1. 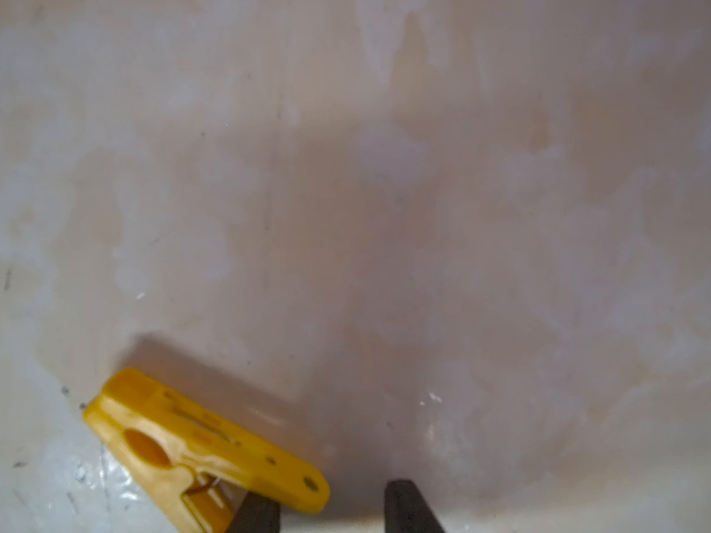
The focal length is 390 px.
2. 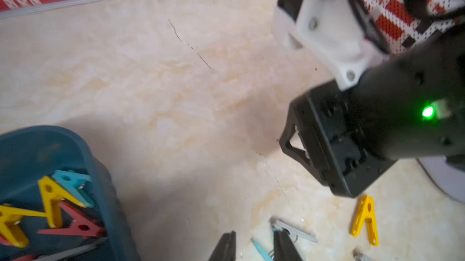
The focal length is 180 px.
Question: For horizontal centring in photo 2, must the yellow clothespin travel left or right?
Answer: left

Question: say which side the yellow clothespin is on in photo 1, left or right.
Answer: left

